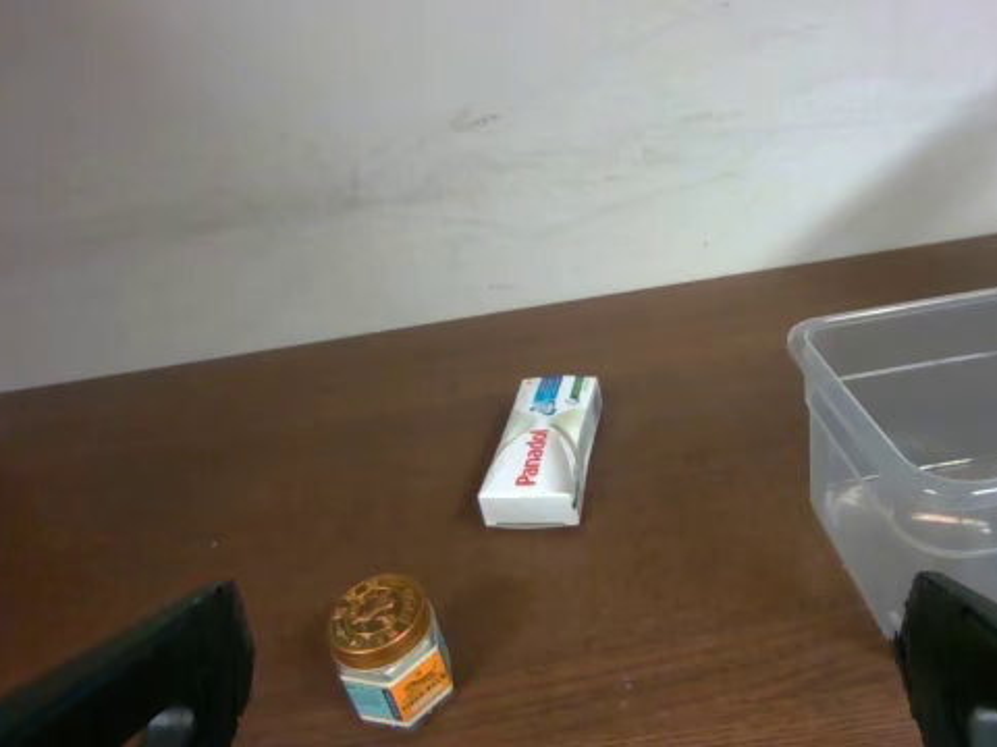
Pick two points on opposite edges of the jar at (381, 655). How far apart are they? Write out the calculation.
Physical size ≈ 3.8 cm
Endpoints: (340, 670), (440, 636)
Size in the image = √((440 − 340)² + (670 − 636)²) = 106 px
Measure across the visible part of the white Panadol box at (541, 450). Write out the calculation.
Physical size ≈ 5.0 cm
Endpoints: (501, 443), (587, 460)
Size in the image = √((587 − 501)² + (460 − 443)²) = 88 px
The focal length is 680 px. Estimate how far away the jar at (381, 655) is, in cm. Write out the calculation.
Depth = focal length × physical size / size in the image = 680 × 3.8 / 106 = 24.4 cm
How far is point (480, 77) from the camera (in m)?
0.529
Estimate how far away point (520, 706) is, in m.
0.272
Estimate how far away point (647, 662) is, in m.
0.282
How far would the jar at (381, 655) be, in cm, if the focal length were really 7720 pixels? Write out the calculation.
Depth = focal length × physical size / size in the image = 7720 × 3.8 / 106 = 276.8 cm
